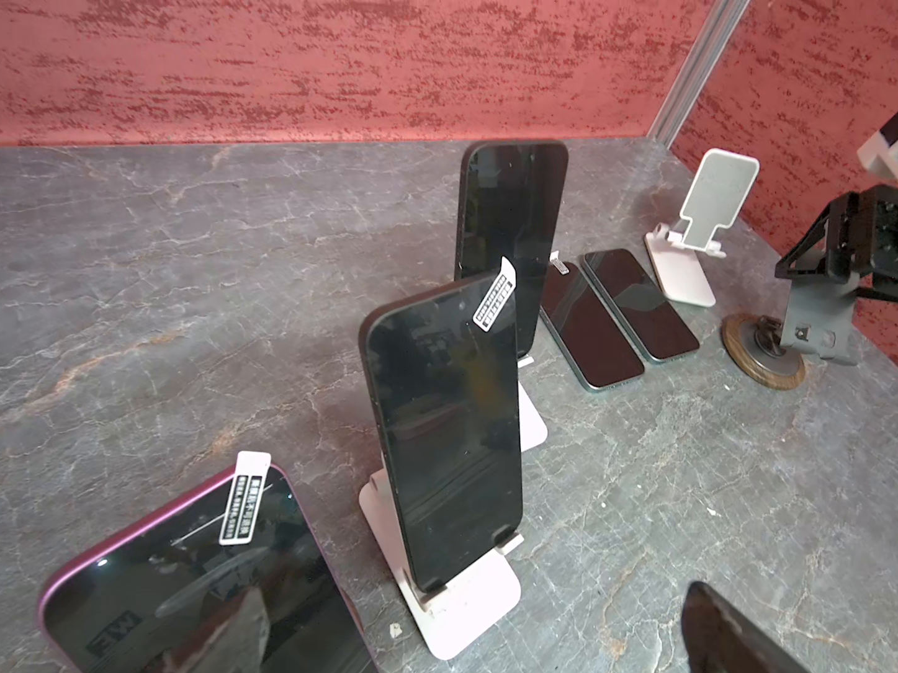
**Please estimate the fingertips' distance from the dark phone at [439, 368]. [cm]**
Roughly 9.5 cm

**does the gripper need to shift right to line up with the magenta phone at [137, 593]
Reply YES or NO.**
NO

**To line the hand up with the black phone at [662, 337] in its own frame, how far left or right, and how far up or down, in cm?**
19.9 cm to the right and 7.8 cm down

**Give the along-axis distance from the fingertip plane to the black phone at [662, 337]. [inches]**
Roughly 13.3 in

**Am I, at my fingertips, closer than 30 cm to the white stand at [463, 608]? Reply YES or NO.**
YES

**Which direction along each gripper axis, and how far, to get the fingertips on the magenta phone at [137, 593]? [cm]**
10.1 cm to the left, 2.7 cm down and 2.5 cm forward

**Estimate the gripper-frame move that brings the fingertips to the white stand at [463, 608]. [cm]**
0.4 cm to the left, 14.6 cm down and 10.4 cm forward

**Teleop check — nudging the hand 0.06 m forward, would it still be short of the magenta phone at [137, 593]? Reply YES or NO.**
NO

